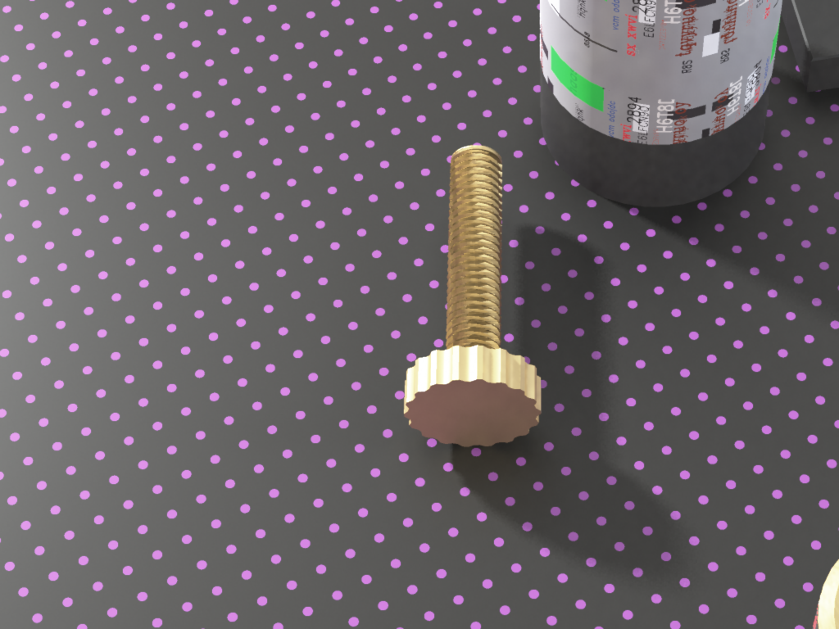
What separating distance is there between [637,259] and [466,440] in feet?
0.34

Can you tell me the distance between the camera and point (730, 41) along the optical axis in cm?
78.7

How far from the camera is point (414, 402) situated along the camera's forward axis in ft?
2.57

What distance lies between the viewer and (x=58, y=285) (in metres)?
0.86

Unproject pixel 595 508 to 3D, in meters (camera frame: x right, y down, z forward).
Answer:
(0.062, 0.068, 0.795)

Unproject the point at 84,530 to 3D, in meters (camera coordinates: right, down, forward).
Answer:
(-0.119, 0.077, 0.800)

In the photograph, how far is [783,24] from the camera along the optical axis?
90.7 cm

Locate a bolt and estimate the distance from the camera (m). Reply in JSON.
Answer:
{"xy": [473, 362], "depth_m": 0.774}

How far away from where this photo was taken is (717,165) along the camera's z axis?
0.85 meters

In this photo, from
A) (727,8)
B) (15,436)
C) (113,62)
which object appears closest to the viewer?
(727,8)

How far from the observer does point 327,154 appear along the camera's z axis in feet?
2.90

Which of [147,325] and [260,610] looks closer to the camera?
[260,610]

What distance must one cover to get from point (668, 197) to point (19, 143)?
256 mm

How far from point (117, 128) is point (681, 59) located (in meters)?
0.24

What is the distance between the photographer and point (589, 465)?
80.4 centimetres

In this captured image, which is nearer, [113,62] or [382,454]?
[382,454]

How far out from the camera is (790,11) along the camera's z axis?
89.2 centimetres

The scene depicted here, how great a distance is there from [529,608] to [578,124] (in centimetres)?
18.4
